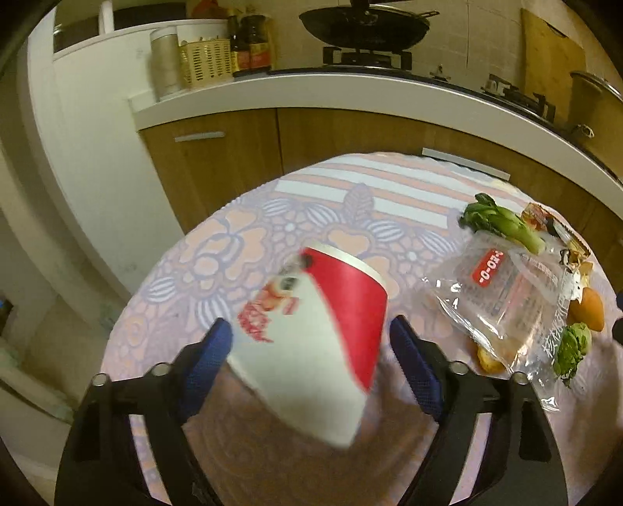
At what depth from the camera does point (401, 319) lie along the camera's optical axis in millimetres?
106

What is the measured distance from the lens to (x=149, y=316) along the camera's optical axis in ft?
0.473

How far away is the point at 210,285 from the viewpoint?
16.2cm

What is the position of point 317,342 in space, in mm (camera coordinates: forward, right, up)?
(97, 3, -36)

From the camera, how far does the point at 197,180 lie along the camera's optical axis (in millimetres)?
492

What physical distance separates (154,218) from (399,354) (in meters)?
0.685

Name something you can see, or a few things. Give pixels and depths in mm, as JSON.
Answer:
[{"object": "paper cup", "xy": [315, 335], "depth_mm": 98}]

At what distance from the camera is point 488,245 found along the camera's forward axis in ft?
0.448

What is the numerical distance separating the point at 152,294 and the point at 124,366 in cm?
6.3

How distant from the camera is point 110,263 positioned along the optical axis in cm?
44.5

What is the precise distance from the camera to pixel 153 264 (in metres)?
0.590

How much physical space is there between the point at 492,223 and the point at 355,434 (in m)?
0.188

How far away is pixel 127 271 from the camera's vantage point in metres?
0.503

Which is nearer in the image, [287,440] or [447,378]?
[447,378]

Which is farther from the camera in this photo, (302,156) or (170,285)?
(302,156)

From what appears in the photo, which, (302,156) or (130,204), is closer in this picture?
(302,156)

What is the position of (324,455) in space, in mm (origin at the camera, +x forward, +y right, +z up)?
(89, 6, -99)

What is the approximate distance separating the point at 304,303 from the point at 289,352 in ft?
0.074
